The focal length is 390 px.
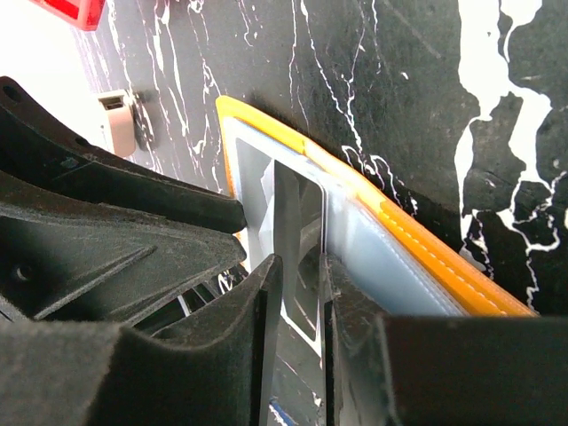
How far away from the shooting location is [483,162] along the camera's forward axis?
0.08 metres

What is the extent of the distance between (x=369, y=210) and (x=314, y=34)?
0.188ft

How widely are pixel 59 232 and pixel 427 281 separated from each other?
13.0 cm

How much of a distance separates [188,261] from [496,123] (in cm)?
12.4

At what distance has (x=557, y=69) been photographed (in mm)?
66

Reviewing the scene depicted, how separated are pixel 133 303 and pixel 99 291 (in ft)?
0.05

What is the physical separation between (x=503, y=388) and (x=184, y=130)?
25.2 centimetres

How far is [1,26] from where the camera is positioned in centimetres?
50.0

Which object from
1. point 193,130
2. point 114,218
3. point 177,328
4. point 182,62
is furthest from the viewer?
point 193,130

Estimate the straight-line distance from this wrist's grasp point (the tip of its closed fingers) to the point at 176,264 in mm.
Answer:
51

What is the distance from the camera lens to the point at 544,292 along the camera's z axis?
0.266 ft

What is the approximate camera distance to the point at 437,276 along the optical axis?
9.7cm

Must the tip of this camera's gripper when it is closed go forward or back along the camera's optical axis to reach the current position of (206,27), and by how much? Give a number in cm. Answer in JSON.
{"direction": "forward", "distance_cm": 3.2}

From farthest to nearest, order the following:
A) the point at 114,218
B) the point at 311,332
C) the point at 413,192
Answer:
the point at 311,332, the point at 114,218, the point at 413,192

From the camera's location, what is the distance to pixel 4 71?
514mm

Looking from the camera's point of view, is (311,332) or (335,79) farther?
(311,332)

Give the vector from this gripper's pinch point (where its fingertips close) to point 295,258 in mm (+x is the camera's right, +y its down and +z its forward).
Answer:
(-1, 0, 13)

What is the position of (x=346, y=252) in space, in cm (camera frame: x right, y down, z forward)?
(2.1, 1.3, 13.0)

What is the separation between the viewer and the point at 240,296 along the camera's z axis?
99mm

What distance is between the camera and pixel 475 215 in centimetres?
9.0

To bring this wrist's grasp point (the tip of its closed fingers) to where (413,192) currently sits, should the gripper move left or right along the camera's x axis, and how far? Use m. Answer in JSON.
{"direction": "right", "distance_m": 0.031}

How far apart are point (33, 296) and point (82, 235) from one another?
0.03 metres

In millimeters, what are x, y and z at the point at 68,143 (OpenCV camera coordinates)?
(-94, -30, 176)

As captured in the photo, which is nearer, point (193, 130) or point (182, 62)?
point (182, 62)

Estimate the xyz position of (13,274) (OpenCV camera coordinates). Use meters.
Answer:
(-0.097, 0.022, 0.147)

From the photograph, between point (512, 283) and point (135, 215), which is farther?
point (135, 215)

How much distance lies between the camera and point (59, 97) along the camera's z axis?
1.804 feet
